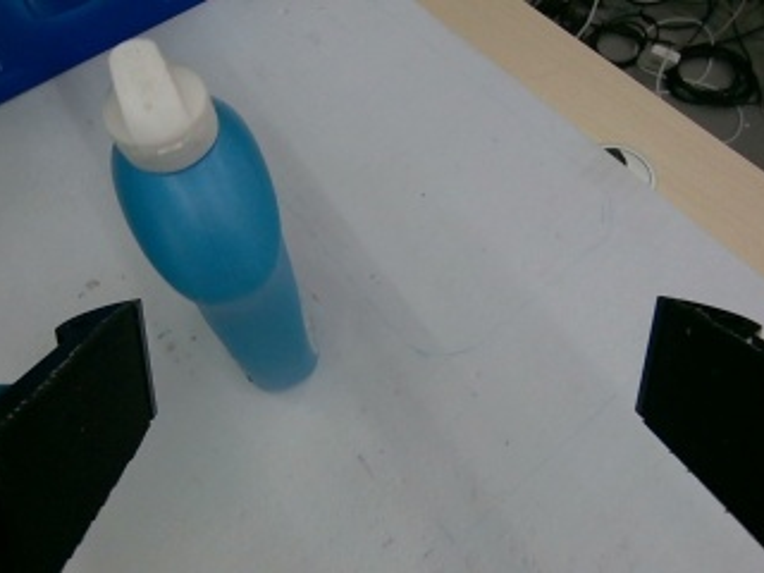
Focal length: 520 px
Question: Considering only width, is the bottle too wide to pass between fingers opened to 8cm? Answer in JSON.
Answer: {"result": false}

Question: how far and which way, in camera directions (left/right, up/down, forward/back), is the bottle @ (192, 182) from the white cap @ (161, 122)? Answer in cm. Positive means right and down and forward. Answer in JSON.
Answer: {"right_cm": 0.4, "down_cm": 1.3, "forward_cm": 1.4}

